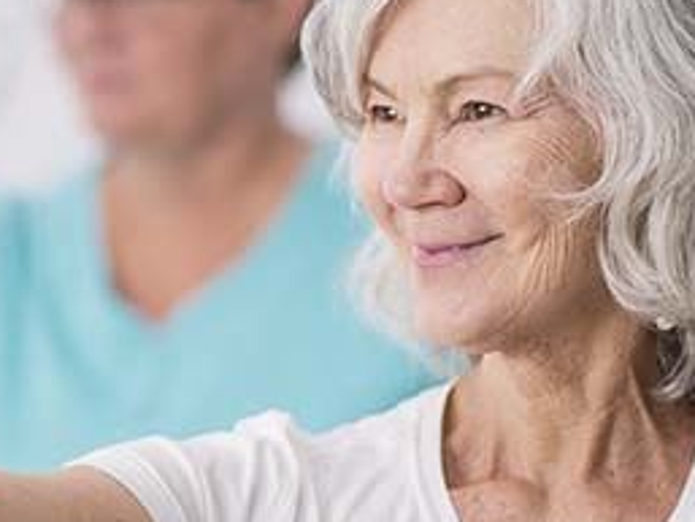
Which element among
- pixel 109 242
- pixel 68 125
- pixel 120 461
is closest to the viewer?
pixel 120 461

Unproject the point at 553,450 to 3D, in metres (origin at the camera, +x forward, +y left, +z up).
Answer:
(2.34, -0.11, -0.10)

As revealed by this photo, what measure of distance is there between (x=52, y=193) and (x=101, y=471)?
4.15 ft

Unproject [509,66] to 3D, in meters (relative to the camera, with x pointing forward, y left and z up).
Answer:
(2.19, -0.08, 0.09)

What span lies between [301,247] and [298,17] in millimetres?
320

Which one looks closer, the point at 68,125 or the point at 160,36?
the point at 160,36

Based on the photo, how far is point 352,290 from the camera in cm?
259

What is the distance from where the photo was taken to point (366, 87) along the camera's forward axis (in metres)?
2.30

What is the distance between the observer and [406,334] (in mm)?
2492

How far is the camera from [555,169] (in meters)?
2.20

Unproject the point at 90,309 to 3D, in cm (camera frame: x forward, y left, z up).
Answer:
(324, 18, -3)

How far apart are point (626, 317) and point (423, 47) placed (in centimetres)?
20

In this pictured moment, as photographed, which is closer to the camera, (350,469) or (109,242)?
(350,469)

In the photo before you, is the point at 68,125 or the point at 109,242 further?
the point at 68,125

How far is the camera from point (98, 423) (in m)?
3.12

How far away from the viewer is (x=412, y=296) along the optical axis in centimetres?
237

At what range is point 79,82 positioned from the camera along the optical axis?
347 centimetres

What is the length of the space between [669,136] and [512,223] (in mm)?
94

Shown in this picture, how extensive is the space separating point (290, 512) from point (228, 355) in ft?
2.77

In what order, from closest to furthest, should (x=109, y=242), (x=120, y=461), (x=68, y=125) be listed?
(x=120, y=461), (x=109, y=242), (x=68, y=125)

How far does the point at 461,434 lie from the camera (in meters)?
2.39

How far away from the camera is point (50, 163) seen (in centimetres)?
408

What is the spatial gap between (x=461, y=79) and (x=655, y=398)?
0.25m
